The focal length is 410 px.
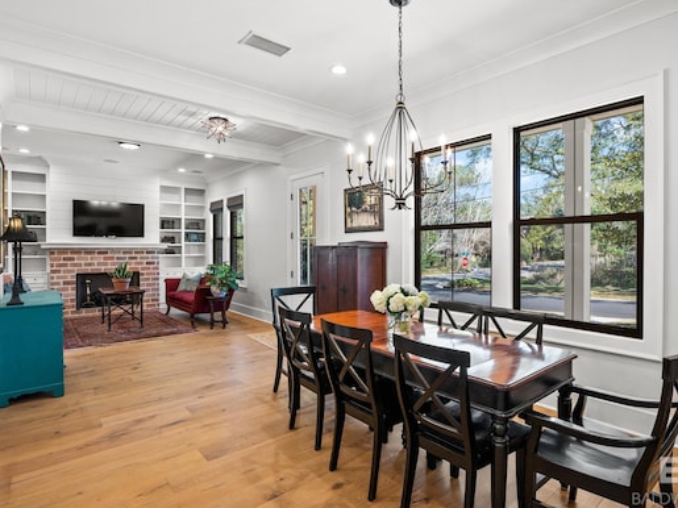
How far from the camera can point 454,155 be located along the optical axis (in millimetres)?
4034

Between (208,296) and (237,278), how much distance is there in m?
1.48

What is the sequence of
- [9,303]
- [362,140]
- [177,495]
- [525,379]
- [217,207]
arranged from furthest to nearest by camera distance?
[217,207], [362,140], [9,303], [177,495], [525,379]

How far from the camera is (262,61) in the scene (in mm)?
3610

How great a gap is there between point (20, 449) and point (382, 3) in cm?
376

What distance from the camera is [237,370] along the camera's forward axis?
172 inches

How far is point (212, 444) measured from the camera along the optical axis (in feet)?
9.13

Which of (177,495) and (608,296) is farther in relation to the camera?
(608,296)

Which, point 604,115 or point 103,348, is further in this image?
point 103,348

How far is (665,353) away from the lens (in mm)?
2574

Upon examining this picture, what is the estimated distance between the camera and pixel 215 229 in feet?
30.8

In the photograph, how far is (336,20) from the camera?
9.64 ft

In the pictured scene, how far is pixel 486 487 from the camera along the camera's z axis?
7.29 ft

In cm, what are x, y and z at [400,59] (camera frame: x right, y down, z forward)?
(51, -159, 334)

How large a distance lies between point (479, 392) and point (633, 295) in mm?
1831

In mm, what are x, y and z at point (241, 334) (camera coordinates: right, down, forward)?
(-1418, 1188, 6083)

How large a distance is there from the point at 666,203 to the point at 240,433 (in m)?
3.27

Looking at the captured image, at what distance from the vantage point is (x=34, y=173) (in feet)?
26.0

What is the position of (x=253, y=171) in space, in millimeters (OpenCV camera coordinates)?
(-1547, -1500, 7561)

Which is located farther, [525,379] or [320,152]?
[320,152]

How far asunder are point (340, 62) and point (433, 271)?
220cm

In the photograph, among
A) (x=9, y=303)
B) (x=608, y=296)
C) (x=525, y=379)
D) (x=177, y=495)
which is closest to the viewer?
(x=525, y=379)

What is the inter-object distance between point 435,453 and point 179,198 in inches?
349
